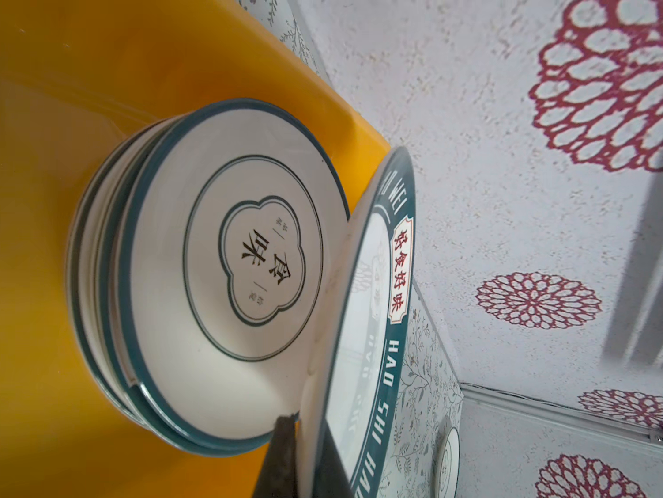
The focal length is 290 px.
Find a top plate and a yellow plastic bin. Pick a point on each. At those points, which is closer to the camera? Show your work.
Top plate: at (236, 214), depth ≈ 16.7 cm
Yellow plastic bin: at (33, 81), depth ≈ 13.1 cm
Compare the depths: 13.1 < 16.7
Closer to the camera: yellow plastic bin
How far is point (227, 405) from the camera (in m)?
0.156
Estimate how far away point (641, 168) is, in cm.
29.7
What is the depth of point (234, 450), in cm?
15.5
